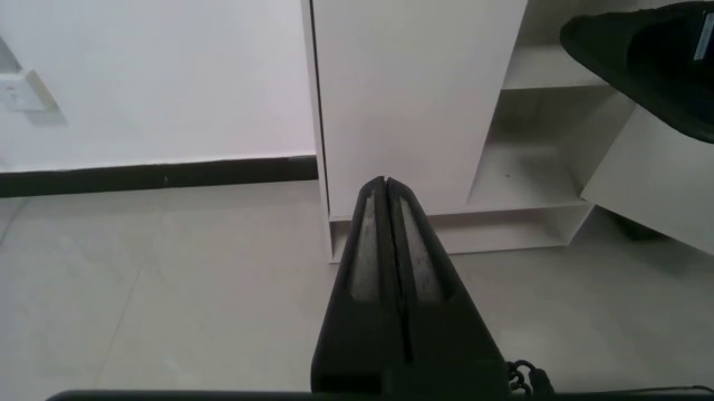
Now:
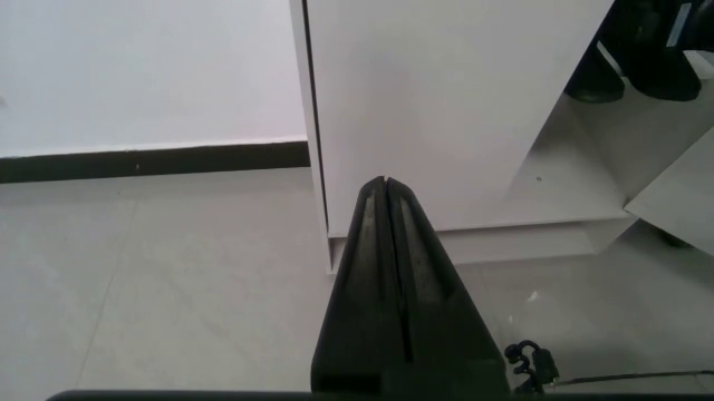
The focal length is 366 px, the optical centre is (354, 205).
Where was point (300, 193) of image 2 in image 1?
[307, 204]
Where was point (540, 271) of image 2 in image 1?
[517, 259]
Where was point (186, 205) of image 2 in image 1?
[207, 211]
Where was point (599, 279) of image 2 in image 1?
[570, 264]
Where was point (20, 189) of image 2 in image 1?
[63, 201]
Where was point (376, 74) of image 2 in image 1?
[366, 73]
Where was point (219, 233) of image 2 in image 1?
[235, 233]
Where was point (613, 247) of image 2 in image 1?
[581, 239]
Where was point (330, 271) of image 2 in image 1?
[332, 259]
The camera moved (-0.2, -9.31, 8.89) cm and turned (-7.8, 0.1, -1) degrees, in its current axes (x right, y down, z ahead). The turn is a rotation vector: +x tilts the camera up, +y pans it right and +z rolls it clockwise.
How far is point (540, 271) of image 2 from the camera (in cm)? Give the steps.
Match in image 1: (517, 259)
Lens distortion: small
Corrected for the turn = (517, 259) rotated by (7.8, -0.1, 1) degrees = (514, 212)
Disparity in y = 212 - 271 = -59 px
Pixels from centre = 212 - 205 = 7 px
Depth = (focal length * move down - pixels from centre * move ahead) / disparity = (366 * (-9.31) - 7 * 8.89) / (-59) = (-3407.46 - 62.23) / (-59) = -3469.69 / (-59) = 58.8 cm
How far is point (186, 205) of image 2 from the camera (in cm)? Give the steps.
Match in image 1: (207, 211)
Lens distortion: small
Corrected for the turn = (207, 211) rotated by (7.8, -0.1, 1) degrees = (205, 158)
Disparity in y = 158 - 205 = -47 px
Pixels from centre = 158 - 205 = -47 px
Depth = (focal length * move down - pixels from centre * move ahead) / disparity = (366 * (-9.31) - (-47) * 8.89) / (-47) = (-3407.46 - (-417.83)) / (-47) = -2989.63 / (-47) = 63.6 cm
